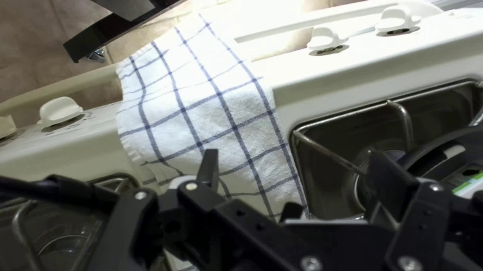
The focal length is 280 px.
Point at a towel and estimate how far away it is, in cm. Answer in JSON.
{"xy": [197, 107], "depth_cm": 27.3}
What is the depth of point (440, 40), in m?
0.281
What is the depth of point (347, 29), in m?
0.374
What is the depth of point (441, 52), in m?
0.283
